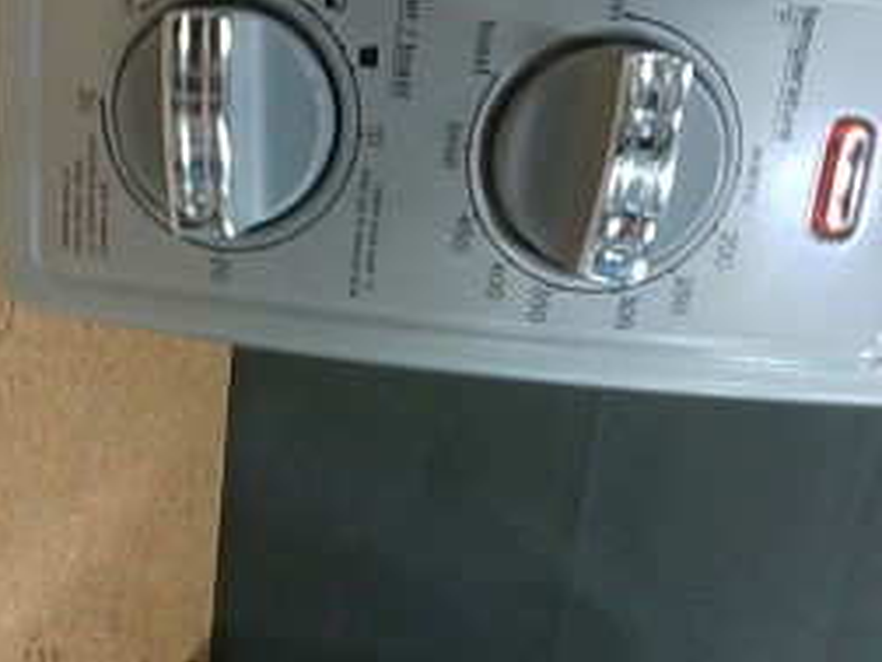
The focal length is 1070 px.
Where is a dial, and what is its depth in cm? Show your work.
Pixel: (607, 152)
Edges: (487, 149), (723, 178)
Span in pixels = sqrt((723 - 487)^2 + (178 - 149)^2) = 238 px
True span: about 3.7 cm
Depth = focal length * true span / span in pixels = 1070 * 3.7 / 238 = 16.6 cm
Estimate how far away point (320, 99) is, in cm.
17.1
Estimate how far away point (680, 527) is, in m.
0.530
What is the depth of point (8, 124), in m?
0.185
